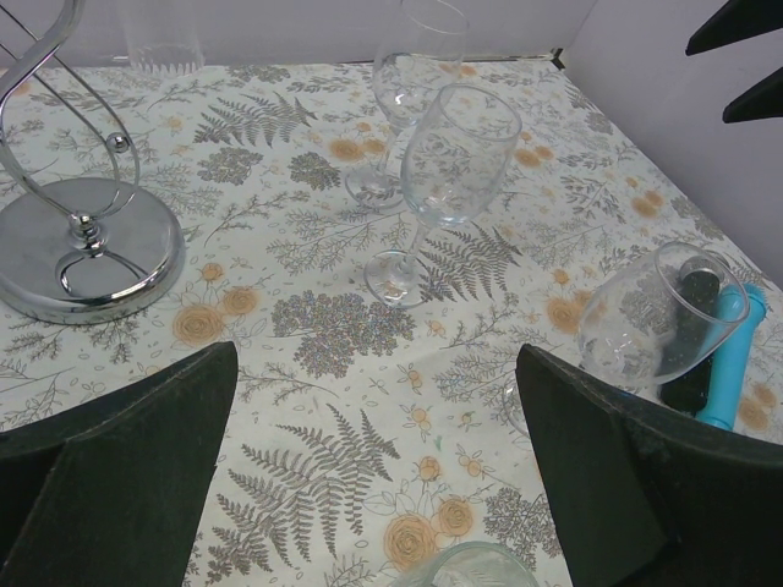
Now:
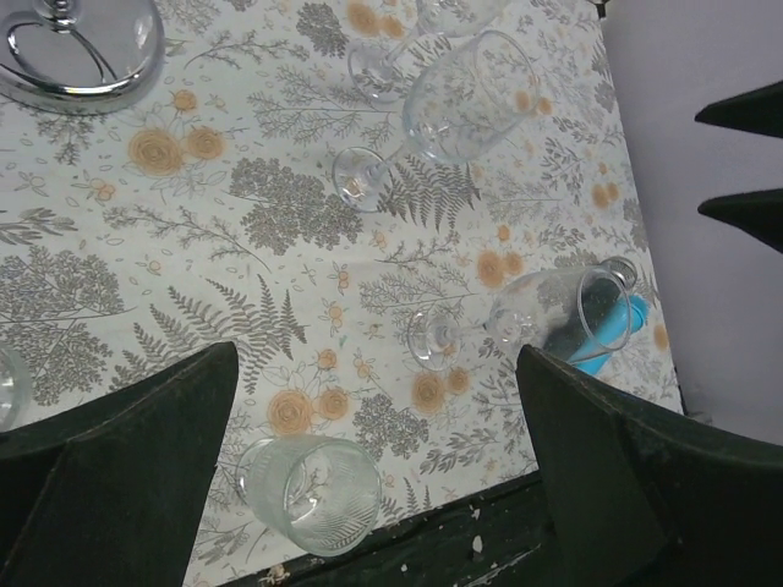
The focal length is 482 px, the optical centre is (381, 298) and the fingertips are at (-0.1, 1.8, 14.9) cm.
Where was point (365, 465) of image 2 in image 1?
[515, 574]
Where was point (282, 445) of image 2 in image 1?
[408, 578]
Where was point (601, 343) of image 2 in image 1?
[725, 320]
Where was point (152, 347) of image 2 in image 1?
[241, 515]
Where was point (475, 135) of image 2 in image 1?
[481, 186]
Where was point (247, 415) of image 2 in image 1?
[364, 560]
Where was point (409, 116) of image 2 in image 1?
[411, 196]
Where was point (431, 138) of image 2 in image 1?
[441, 207]
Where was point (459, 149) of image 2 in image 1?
[472, 204]
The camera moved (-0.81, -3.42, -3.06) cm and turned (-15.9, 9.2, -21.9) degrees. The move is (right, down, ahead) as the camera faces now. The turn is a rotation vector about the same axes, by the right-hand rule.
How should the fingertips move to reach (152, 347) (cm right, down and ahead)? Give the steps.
Match in image 1: (241, 515)
Lens distortion: small
Without the rotation = (241, 515) rotated by (15.9, -9.2, 21.9) degrees = (118, 300)
Shift in y = 300 - 347 = -47 px
Pixels from centre = 300 - 298 = 2 px
Depth = (focal length · move down - pixels from centre · move ahead) / shift = (482 · (-3.42) - 2 · (-3.06)) / (-47) = (-1648.44 - (-6.12)) / (-47) = -1642.32 / (-47) = 34.9 cm
Right of the camera ≈ -16.8 cm
Down from the camera ≈ 3.6 cm
From the fingertips = (right, down, depth) - fingertips = (-16.8, 3.6, 34.9) - (-0.1, 1.8, 14.9) = (-16.7, 1.8, 20.0) cm
If I closed now, would that point be between the fingertips? no
